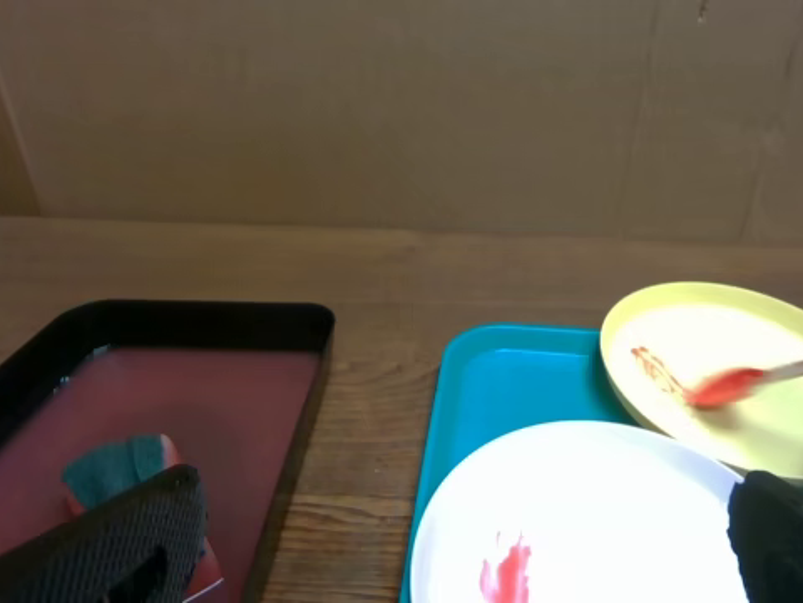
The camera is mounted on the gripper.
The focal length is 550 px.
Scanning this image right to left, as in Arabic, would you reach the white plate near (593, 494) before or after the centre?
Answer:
before
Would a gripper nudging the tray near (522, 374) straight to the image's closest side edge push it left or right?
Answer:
right
